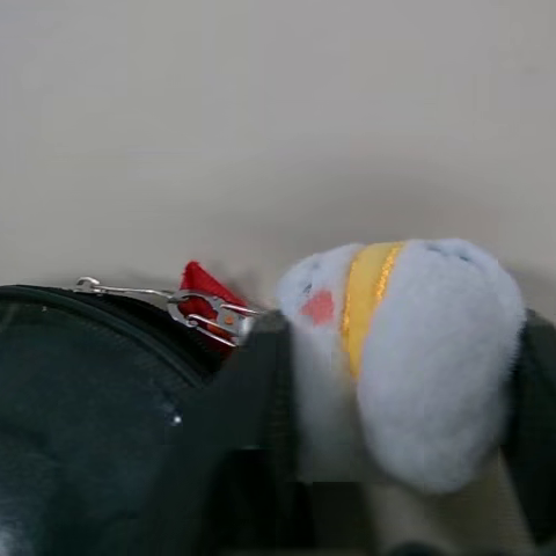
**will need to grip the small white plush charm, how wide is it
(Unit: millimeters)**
37mm

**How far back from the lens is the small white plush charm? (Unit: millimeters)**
74mm

